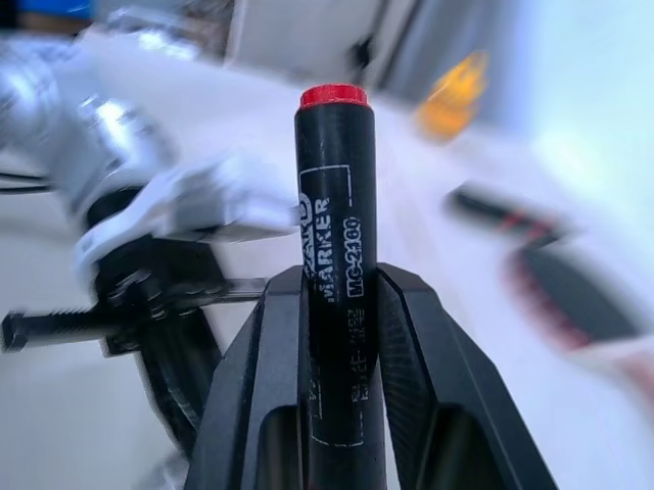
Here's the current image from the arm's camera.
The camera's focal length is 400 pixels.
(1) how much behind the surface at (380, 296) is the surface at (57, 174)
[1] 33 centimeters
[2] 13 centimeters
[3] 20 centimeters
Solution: 2
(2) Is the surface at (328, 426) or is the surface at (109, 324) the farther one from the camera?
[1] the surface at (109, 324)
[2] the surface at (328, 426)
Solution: 1
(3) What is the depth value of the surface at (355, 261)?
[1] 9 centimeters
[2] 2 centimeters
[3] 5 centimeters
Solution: 1
